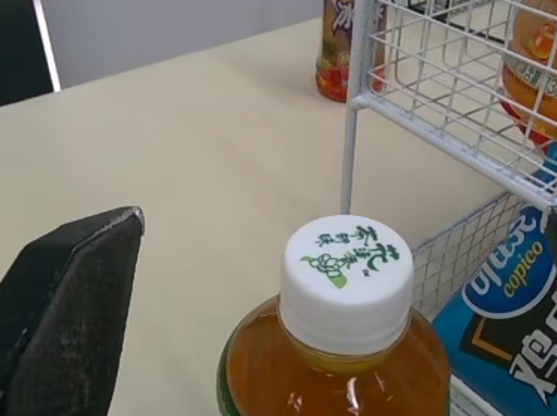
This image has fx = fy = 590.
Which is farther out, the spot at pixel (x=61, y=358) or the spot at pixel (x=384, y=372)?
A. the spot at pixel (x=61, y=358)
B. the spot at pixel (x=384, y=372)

B.

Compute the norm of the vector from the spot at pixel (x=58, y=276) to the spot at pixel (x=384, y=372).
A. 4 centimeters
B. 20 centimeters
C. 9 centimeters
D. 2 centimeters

C.

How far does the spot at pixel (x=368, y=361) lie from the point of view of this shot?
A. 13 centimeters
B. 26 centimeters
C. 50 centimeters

A.

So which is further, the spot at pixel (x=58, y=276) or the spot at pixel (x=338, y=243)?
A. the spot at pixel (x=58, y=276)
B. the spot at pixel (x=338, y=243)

B.

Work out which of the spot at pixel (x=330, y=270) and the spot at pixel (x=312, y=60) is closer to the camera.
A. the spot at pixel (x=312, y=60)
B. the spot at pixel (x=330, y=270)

B.

